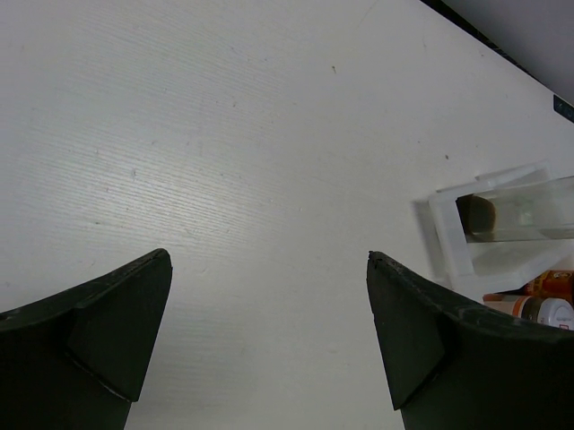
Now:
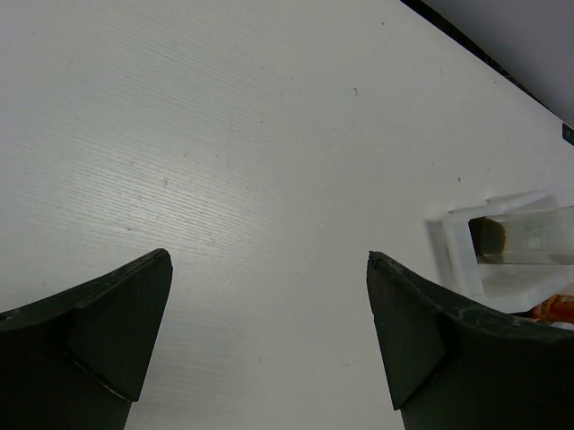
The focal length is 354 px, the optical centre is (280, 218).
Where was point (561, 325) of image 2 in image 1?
[553, 302]
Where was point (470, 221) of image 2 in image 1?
[457, 199]
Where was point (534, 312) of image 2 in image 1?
[526, 289]
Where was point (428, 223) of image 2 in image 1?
[415, 203]
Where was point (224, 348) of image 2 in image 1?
[205, 341]
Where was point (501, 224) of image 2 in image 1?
[490, 201]
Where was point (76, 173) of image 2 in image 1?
[37, 167]
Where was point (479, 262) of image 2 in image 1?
[468, 241]
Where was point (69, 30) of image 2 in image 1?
[18, 14]
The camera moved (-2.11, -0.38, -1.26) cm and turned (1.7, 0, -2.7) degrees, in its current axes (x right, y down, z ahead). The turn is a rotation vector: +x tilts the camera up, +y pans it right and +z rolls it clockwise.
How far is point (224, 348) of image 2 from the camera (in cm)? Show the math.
Match in image 1: (205, 341)
Lens distortion: small
Corrected for the turn = (205, 341) rotated by (-1.7, 0, 2.7) degrees = (198, 349)
Parallax in x = 198 - 224 = -26 px
Pixels from centre = 198 - 280 = -82 px
Depth = (focal length * move right - pixels from centre * move ahead) / parallax = (354 * (-2.11) - (-82) * (-1.26)) / (-26) = (-746.94 - 103.32) / (-26) = -850.26 / (-26) = 32.7 cm
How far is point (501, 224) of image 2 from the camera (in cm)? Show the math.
Match in image 1: (490, 201)
Lens distortion: small
Corrected for the turn = (490, 201) rotated by (-1.7, 0, 2.7) degrees = (490, 221)
Parallax in x = 490 - 501 = -11 px
Pixels from centre = 490 - 280 = 210 px
Depth = (focal length * move right - pixels from centre * move ahead) / parallax = (354 * (-2.11) - 210 * (-1.26)) / (-11) = (-746.94 - (-264.6)) / (-11) = -482.34 / (-11) = 43.8 cm
